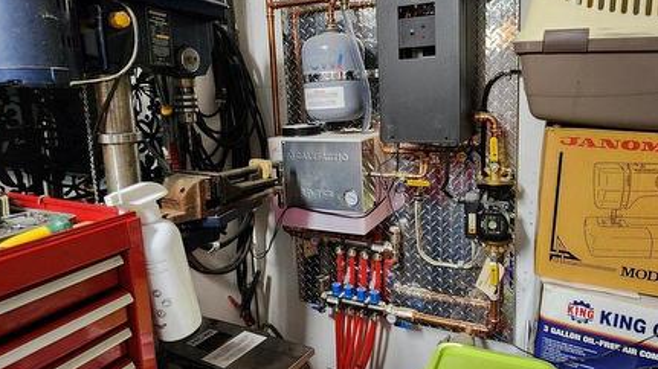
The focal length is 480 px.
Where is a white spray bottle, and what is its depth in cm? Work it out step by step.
Pixel: (162, 263)
Endpoints: (138, 183), (185, 336)
Size in the image = sqrt((185 - 138)**2 + (336 - 183)**2) = 160 px
True size ~ 32.2 cm
Distance from the camera = focal length * true size / size in the image = 480 * 32.2 / 160 = 96.6 cm
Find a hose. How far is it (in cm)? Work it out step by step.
Pixel: (362, 70)
Endpoints: (347, 9), (368, 130)
Size in the image = sqrt((368 - 347)**2 + (130 - 9)**2) = 123 px
True size ~ 39.0 cm
Distance from the camera = focal length * true size / size in the image = 480 * 39.0 / 123 = 152.2 cm
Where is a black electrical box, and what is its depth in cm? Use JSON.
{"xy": [428, 38], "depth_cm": 122.8}
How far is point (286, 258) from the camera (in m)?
1.828
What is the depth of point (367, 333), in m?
1.686
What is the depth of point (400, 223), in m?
1.572
